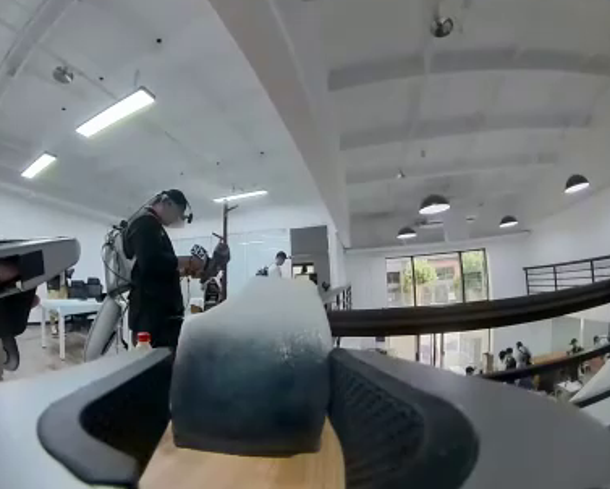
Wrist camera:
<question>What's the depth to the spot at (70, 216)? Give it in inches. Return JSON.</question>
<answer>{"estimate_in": 180.0}</answer>
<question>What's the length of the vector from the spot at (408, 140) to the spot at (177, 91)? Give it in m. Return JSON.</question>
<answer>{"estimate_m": 4.283}</answer>
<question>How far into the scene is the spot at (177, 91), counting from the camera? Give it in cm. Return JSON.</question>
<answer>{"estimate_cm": 286.3}</answer>
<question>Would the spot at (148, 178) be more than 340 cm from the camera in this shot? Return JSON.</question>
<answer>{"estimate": true}</answer>
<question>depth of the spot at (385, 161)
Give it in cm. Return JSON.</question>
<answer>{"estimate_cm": 552.5}</answer>
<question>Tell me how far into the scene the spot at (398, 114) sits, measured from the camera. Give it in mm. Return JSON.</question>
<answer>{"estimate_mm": 4025}</answer>
